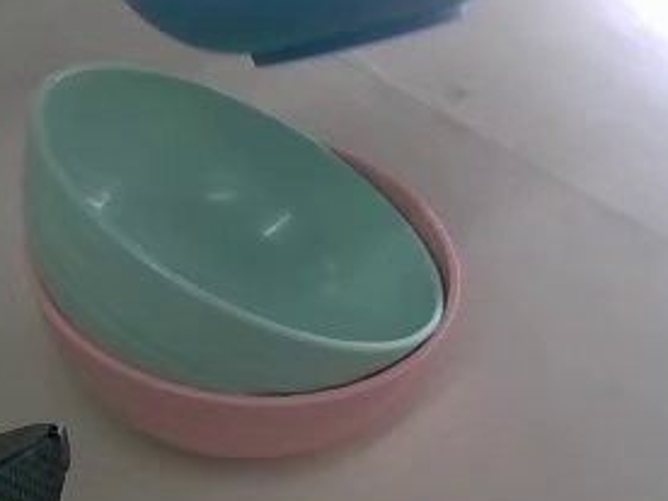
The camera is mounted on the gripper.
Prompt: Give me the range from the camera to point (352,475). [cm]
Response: 29.0 cm

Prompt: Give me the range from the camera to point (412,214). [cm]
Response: 33.4 cm

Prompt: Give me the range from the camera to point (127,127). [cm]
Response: 30.5 cm

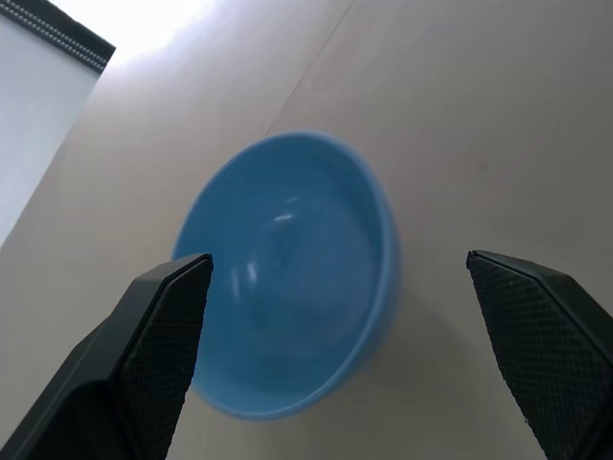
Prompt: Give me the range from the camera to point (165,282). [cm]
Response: 7.7 cm

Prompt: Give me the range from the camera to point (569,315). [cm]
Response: 6.6 cm

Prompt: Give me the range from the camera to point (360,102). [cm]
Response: 24.5 cm

